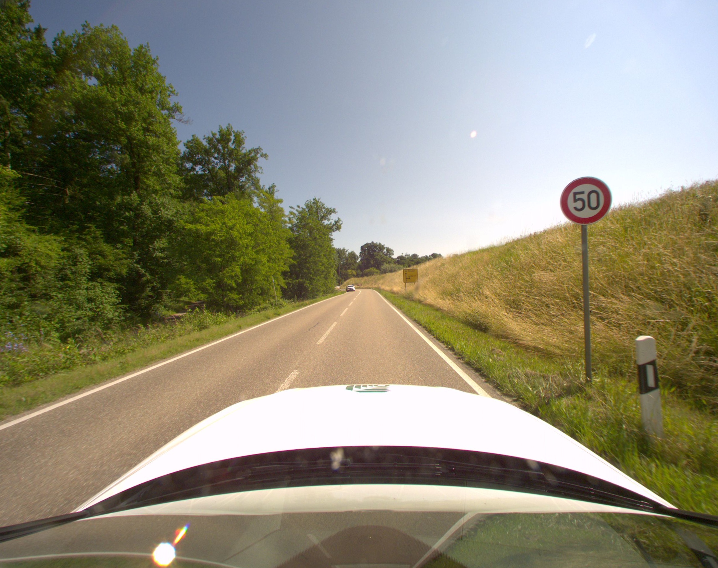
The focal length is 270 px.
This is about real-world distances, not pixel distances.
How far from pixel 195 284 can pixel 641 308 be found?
58.7 feet

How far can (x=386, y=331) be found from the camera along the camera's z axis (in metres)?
8.39

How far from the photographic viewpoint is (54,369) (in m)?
6.08

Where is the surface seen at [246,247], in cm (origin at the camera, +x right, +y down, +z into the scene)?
(-757, -219, 1724)

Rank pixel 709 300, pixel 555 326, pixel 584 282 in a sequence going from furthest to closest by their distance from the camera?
pixel 584 282 > pixel 555 326 > pixel 709 300

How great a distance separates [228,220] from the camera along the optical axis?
1537 cm

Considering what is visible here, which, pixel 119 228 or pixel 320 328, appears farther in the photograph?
pixel 119 228

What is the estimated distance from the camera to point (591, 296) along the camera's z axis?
23.1 feet

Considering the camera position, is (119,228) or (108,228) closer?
(108,228)

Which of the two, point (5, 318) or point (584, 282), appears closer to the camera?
point (584, 282)

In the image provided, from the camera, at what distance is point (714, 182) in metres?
8.25

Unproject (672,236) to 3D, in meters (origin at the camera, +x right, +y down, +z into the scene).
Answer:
(7.34, -1.09, 6.40)

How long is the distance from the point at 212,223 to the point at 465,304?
48.4 feet

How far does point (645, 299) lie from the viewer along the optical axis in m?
5.40

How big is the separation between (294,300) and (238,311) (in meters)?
14.2

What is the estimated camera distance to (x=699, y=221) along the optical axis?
6.56 metres

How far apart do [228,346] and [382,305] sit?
11.8 metres

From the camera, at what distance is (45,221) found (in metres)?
18.9

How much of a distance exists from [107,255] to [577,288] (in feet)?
86.5

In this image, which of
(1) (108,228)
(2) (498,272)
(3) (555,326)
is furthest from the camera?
(1) (108,228)

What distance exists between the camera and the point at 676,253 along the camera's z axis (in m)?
5.54

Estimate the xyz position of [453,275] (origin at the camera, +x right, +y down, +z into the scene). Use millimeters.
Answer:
(6705, -506, 20051)

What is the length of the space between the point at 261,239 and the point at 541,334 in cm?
1842
